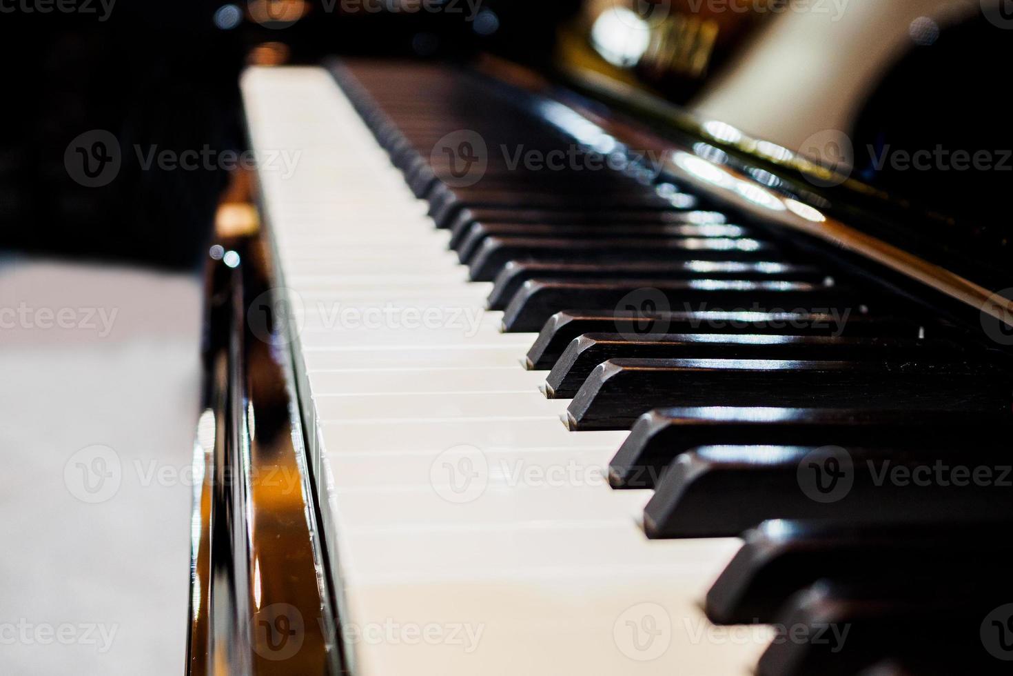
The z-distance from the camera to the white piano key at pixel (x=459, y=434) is 25.2 cm.
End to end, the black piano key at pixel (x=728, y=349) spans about 7.9 cm.
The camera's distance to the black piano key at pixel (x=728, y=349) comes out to 27.6 cm.
